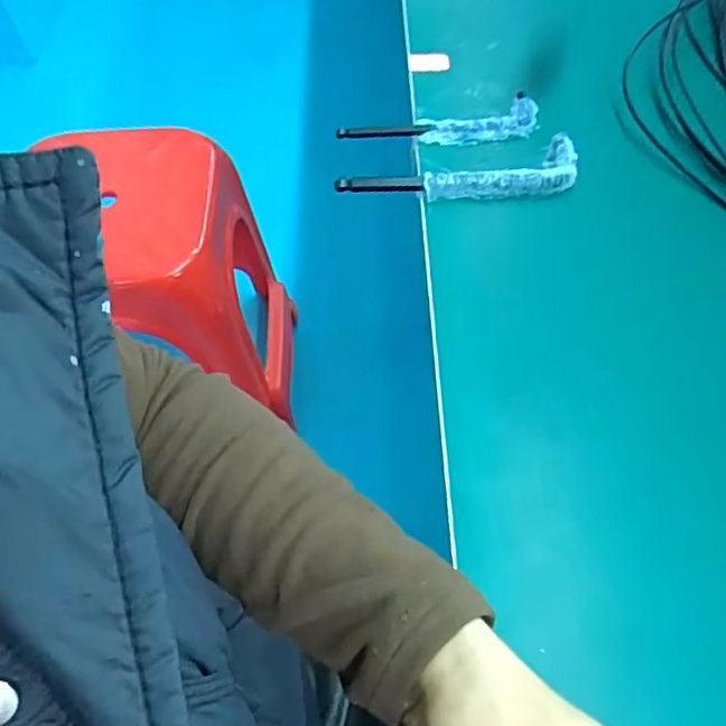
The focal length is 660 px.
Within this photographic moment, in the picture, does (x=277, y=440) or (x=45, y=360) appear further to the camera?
(x=277, y=440)

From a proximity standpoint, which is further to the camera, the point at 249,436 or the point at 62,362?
the point at 249,436

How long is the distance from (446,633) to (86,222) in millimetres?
175

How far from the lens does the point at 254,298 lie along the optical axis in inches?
52.66

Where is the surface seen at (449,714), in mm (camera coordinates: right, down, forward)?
(27, 107, 200)

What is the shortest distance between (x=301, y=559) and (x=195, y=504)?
57 millimetres

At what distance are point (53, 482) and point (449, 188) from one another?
426 millimetres

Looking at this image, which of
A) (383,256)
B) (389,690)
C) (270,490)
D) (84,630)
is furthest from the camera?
(383,256)

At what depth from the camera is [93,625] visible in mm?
112

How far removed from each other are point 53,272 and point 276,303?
1.161 m

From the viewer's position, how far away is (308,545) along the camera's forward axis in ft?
0.850

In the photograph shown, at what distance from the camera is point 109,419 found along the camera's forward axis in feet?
0.391

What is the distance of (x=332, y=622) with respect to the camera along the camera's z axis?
9.77 inches

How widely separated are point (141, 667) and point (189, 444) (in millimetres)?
180

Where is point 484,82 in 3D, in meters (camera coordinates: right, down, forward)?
(0.104, -0.241, 0.562)

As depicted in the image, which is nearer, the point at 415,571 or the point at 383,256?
the point at 415,571

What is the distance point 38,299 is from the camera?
0.393ft

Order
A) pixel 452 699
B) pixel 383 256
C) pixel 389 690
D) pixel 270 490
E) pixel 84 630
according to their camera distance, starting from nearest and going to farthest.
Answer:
pixel 84 630 < pixel 452 699 < pixel 389 690 < pixel 270 490 < pixel 383 256

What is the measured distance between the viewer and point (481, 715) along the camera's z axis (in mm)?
196

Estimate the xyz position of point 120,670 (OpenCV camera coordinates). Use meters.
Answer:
(-0.042, 0.054, 0.115)

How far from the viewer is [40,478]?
0.358 ft

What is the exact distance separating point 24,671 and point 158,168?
995 millimetres

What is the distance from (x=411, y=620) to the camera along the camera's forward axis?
0.227 metres
